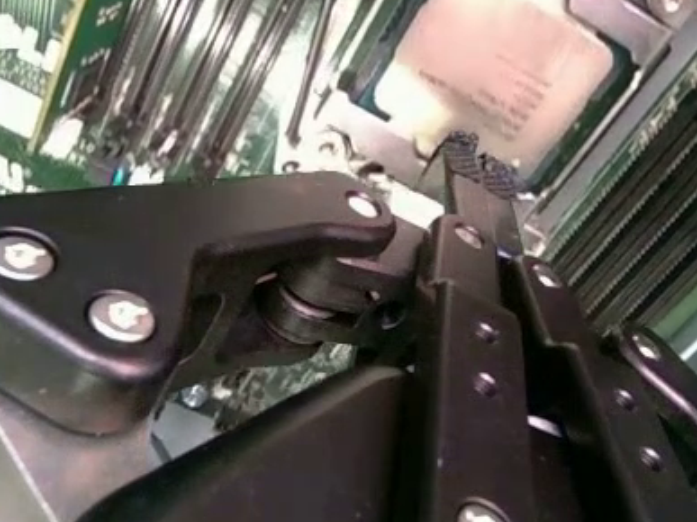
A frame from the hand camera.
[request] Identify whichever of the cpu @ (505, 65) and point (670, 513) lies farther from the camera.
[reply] the cpu @ (505, 65)
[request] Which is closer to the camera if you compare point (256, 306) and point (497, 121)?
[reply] point (256, 306)
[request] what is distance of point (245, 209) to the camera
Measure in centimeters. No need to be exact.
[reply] around 10 centimeters
